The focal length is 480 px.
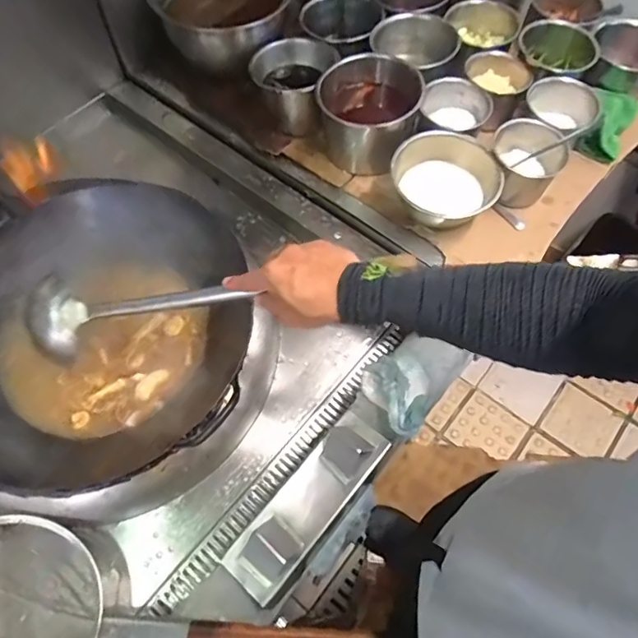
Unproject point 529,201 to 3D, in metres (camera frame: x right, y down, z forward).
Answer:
(0.337, -0.188, 0.774)

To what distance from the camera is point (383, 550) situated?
1.284 m

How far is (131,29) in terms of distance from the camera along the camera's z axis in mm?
932

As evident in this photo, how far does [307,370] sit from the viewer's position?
791 millimetres

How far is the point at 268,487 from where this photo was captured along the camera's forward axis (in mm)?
710

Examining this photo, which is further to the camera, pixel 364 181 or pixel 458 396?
pixel 458 396

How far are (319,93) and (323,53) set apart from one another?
11.8 cm

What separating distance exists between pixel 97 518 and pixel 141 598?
0.122 m

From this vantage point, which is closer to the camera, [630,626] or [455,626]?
[630,626]

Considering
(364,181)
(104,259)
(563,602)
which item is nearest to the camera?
(563,602)

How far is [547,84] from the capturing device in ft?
2.623

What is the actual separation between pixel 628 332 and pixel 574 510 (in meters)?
0.159

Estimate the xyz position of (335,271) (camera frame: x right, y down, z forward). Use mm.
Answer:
(17, -48, 486)

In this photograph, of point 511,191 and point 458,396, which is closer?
point 511,191

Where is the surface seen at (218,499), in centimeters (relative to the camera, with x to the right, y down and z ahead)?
(-14.6, 26.1, 69.9)

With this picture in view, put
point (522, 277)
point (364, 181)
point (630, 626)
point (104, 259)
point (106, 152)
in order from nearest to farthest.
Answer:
point (630, 626), point (522, 277), point (104, 259), point (364, 181), point (106, 152)

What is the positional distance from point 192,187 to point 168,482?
1.904ft

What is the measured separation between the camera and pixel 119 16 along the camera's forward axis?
0.909m

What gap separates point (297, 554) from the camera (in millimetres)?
592

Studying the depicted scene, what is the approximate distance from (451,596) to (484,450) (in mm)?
1096

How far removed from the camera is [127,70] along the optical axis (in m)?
0.982

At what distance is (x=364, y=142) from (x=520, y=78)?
32.1cm

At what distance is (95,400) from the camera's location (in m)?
0.665
